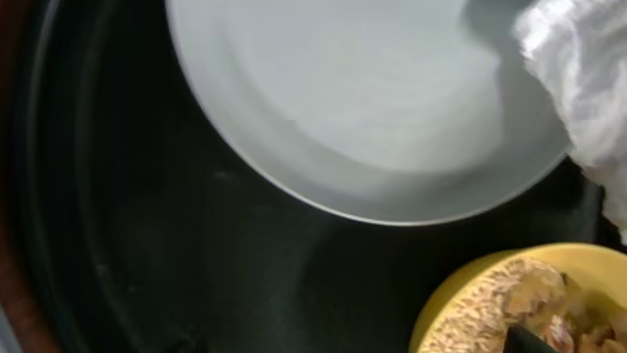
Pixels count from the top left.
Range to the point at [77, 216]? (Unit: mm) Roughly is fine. approximately 200 mm
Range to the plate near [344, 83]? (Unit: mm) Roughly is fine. approximately 201 mm
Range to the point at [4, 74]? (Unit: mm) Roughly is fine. approximately 202 mm
